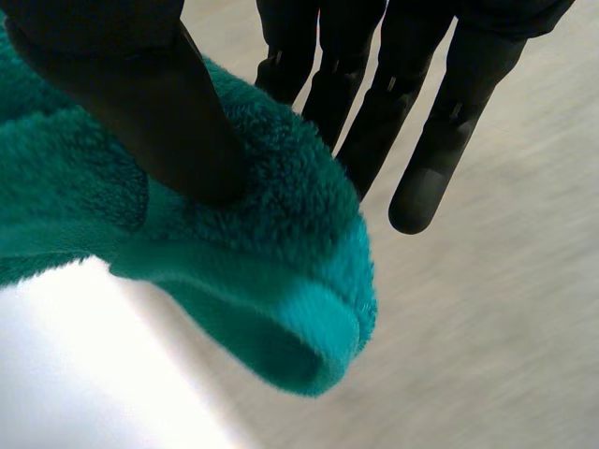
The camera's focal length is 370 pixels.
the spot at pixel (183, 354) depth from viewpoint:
0.559 m
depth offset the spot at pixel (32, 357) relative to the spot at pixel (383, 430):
-0.086 m
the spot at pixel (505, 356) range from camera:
0.429 m
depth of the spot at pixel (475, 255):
0.444 m
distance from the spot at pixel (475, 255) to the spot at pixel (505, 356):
0.122 m
